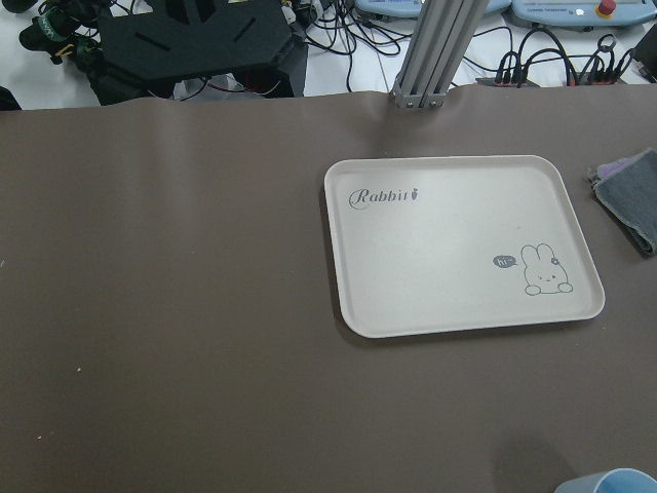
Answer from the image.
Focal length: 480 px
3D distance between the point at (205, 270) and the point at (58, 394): 0.178 m
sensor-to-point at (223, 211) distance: 0.544 m
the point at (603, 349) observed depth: 0.528 m
